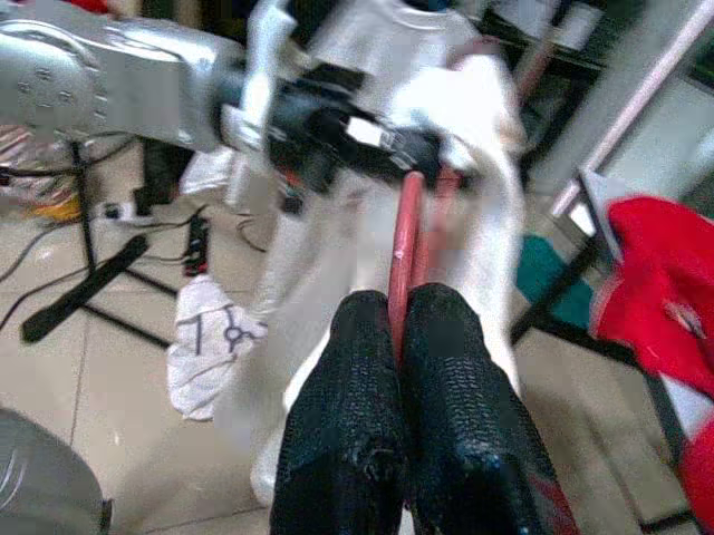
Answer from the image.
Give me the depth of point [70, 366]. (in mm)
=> 912 millimeters
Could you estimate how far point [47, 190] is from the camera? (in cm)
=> 114.7 centimeters
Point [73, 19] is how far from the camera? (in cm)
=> 21.4 centimeters
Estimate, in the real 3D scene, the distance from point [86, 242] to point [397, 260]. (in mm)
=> 1056 millimeters
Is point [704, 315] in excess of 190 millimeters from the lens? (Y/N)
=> Y
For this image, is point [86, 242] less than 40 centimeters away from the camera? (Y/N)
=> N
